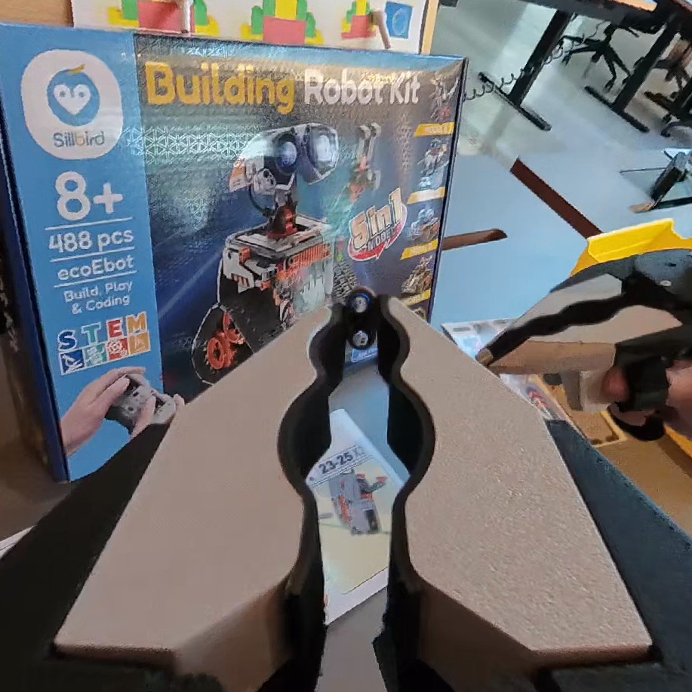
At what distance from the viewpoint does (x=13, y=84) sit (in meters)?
0.253

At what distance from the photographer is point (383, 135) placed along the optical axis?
407 mm

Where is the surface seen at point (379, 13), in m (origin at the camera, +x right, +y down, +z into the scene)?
(0.026, -0.249, 0.466)

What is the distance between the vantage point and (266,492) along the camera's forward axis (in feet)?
0.272

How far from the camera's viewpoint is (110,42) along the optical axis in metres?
0.273

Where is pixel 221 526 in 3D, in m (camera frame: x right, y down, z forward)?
(-0.016, 0.024, 0.078)

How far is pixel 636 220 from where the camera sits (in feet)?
3.304

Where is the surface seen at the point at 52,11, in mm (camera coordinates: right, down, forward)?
(-150, -171, 324)

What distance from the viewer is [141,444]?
0.093 m

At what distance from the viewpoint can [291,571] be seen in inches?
2.83

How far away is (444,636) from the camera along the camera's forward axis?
0.224 ft

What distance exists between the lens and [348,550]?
39.0 cm
